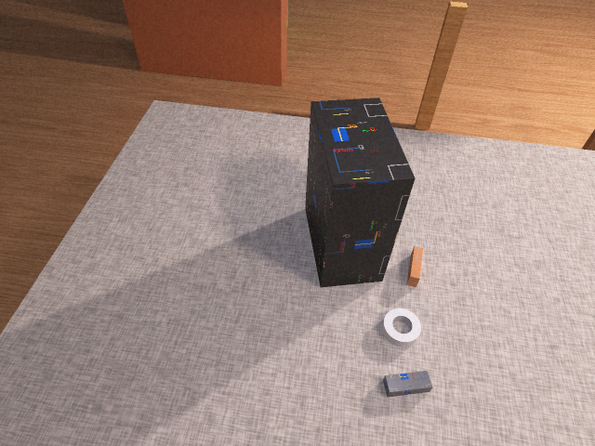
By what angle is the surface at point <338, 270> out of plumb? 0 degrees
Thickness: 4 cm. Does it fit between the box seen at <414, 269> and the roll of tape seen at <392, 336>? Yep
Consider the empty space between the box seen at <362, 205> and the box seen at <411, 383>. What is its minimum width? 17 cm
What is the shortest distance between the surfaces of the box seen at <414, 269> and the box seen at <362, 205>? 4 cm
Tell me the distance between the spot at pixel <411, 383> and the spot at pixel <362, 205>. 27 cm
